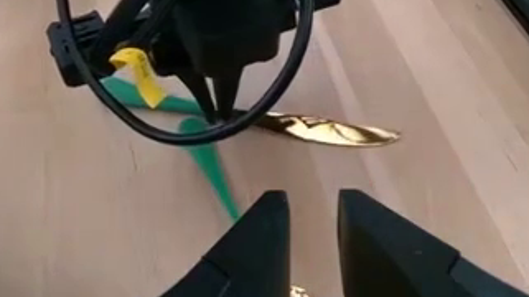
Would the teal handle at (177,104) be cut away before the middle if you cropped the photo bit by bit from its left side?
yes

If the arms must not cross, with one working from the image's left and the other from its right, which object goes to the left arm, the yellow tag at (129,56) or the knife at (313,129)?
the yellow tag

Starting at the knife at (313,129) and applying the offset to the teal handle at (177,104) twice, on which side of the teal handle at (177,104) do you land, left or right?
left

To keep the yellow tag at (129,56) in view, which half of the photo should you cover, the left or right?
right

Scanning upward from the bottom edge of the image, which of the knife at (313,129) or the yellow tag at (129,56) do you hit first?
the knife

